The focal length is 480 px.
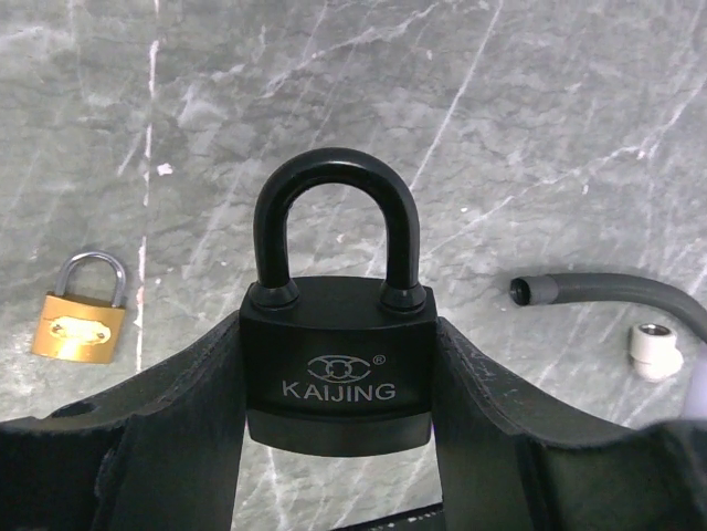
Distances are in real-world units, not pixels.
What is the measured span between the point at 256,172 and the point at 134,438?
223mm

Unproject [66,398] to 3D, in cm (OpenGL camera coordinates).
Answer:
(-15.4, -7.2, -25.8)

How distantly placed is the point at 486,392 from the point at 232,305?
22.2 centimetres

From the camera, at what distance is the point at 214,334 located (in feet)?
0.399

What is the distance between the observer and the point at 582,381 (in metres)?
0.458

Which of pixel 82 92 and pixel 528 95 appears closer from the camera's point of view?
pixel 82 92

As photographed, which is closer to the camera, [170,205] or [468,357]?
[468,357]

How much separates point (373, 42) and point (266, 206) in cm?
21.3

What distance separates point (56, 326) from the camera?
23.6 centimetres

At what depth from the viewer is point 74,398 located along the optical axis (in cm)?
25.9

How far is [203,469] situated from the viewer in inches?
3.71

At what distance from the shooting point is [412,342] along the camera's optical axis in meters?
0.124

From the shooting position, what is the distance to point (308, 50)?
272mm

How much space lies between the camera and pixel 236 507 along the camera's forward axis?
31.9 centimetres

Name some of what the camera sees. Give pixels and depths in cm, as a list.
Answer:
- white fitting (655, 350): 45.4 cm
- black hose (626, 294): 42.4 cm
- black padlock (337, 365): 12.4 cm

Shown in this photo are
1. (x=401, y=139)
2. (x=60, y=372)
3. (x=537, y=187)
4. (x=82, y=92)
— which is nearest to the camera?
(x=82, y=92)

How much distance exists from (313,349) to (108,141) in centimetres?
18.1

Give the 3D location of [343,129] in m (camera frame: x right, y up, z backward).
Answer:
(-0.006, 0.082, -0.291)
